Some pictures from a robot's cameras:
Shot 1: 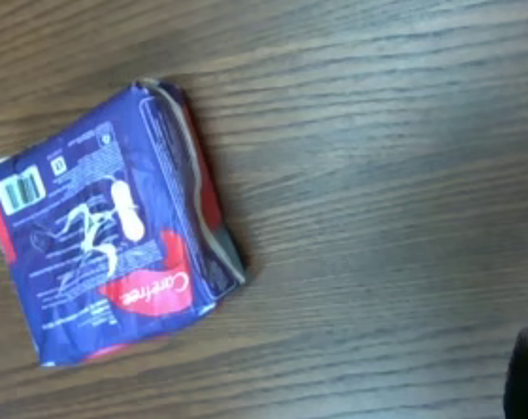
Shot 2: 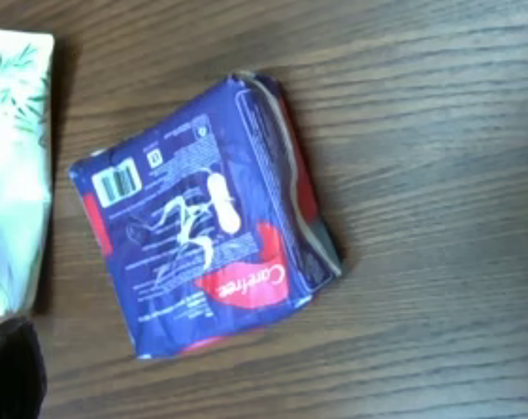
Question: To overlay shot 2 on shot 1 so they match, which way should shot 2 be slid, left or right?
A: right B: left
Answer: B

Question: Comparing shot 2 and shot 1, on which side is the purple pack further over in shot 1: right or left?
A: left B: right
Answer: A

